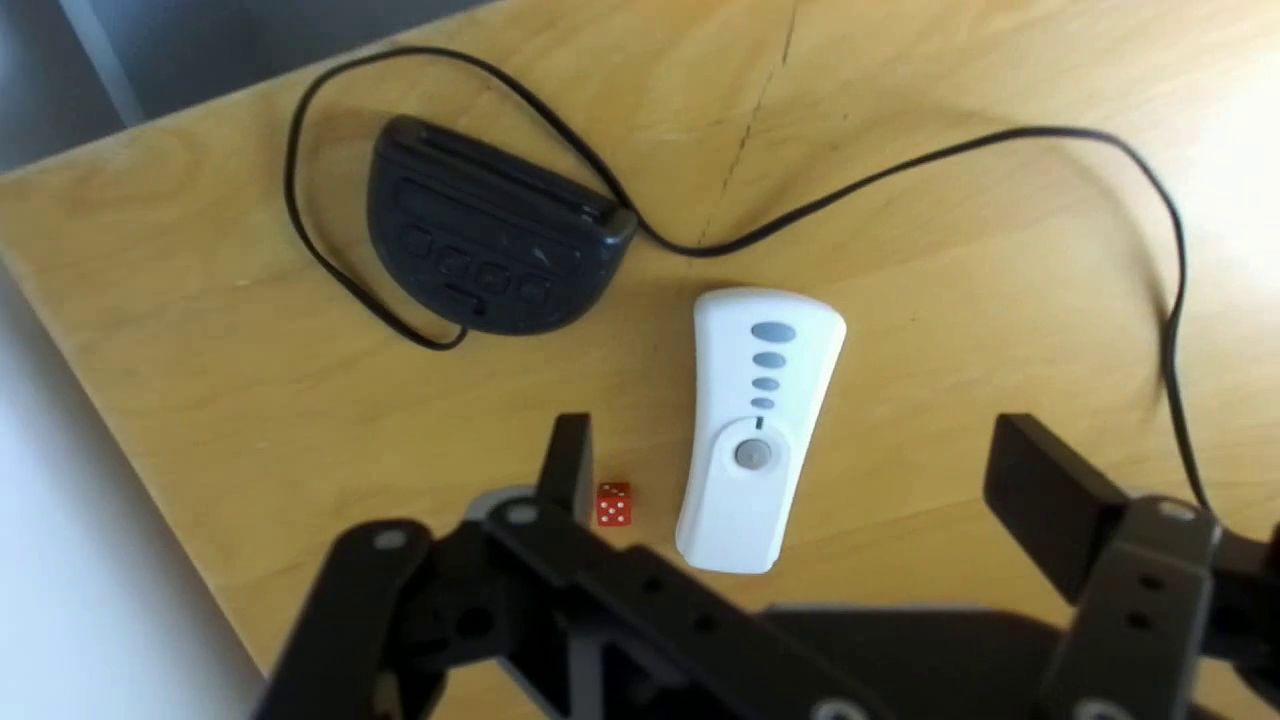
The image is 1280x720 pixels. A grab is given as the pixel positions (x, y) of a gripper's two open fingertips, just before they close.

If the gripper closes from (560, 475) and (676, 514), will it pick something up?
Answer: No

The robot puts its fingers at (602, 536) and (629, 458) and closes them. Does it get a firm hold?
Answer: Yes

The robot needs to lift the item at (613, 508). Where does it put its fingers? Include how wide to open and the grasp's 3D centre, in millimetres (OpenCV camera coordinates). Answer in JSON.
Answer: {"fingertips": [[580, 497], [651, 501]], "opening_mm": 34, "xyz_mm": [-13, 65, 348]}

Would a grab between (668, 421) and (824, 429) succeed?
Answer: Yes

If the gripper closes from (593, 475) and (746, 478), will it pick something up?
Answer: No

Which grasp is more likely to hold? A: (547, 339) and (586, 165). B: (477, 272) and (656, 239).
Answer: A

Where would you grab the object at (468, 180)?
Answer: [[472, 338], [523, 126]]

